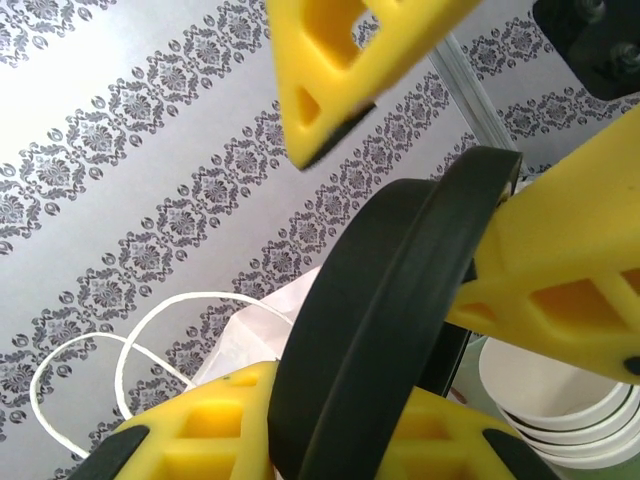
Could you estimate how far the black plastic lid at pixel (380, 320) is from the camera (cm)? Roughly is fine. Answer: Approximately 5 centimeters
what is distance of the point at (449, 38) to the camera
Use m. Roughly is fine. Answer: Approximately 0.66 meters
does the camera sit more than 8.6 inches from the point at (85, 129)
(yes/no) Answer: Yes
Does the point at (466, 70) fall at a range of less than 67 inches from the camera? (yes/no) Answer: Yes
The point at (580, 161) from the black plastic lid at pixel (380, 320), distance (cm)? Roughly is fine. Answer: Approximately 5 centimeters
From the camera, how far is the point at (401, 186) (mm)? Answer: Approximately 81 millimeters
